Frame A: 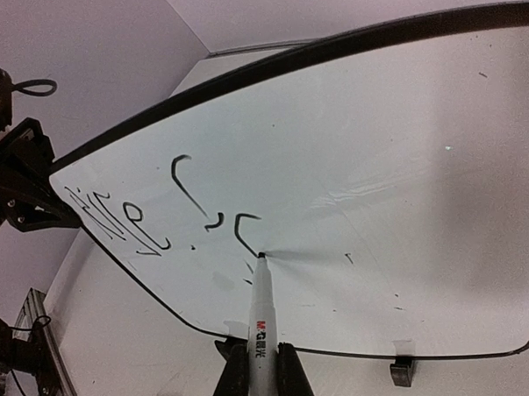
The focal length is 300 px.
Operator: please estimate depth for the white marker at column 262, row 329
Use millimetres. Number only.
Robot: 95
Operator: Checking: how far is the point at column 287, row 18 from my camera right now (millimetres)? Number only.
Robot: 507
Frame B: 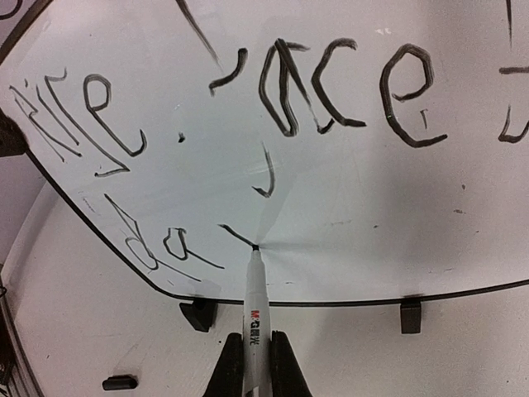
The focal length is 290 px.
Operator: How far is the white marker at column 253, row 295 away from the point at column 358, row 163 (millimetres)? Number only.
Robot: 63
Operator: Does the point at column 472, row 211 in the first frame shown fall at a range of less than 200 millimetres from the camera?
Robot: Yes
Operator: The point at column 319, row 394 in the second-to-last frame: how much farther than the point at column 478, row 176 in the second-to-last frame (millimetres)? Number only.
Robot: 135
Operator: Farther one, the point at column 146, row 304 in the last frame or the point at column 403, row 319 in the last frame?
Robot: point at column 146, row 304 in the last frame
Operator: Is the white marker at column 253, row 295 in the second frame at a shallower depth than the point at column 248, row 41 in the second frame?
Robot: No
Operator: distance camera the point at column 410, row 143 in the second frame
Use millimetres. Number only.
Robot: 81
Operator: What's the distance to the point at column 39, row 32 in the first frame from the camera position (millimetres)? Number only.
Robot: 431
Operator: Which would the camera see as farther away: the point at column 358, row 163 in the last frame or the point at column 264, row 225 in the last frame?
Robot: point at column 264, row 225 in the last frame
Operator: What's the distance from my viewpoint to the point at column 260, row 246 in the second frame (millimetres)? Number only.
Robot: 140
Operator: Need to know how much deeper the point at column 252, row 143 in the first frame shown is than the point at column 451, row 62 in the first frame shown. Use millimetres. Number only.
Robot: 39
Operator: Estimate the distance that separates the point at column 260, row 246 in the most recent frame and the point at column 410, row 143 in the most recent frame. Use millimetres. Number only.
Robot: 86
